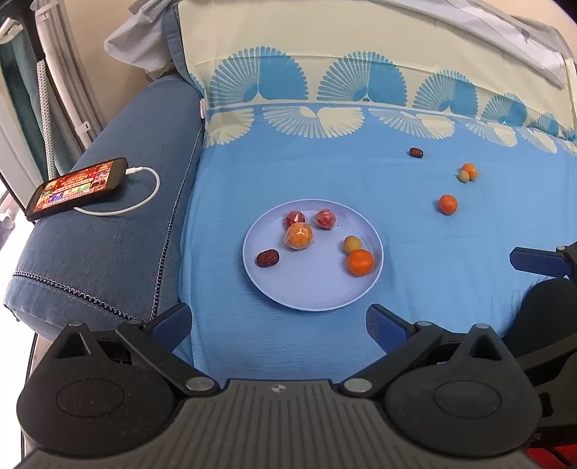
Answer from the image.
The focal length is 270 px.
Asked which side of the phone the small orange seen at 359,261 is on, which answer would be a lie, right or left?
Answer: left
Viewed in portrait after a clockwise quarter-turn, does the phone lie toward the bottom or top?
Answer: top
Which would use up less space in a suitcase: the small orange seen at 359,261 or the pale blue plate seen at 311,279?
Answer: the small orange
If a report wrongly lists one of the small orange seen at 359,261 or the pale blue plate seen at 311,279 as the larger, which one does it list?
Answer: the small orange
